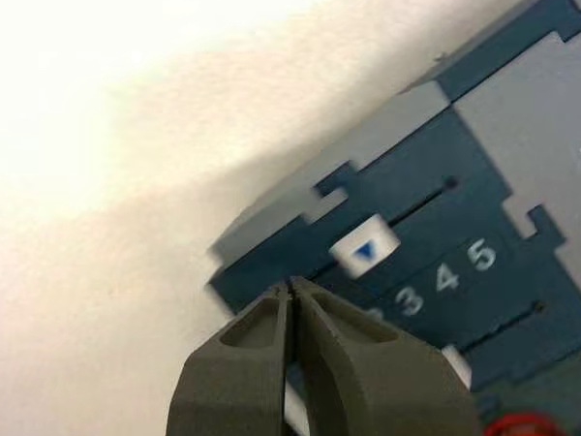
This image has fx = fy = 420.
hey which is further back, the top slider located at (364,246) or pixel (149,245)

Of the pair the top slider located at (364,246) and pixel (149,245), the one farther out is pixel (149,245).

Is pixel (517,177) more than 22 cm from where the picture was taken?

No.

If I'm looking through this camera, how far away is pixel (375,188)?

Pixel (375,188) lies at roughly 15.1 cm from the camera.

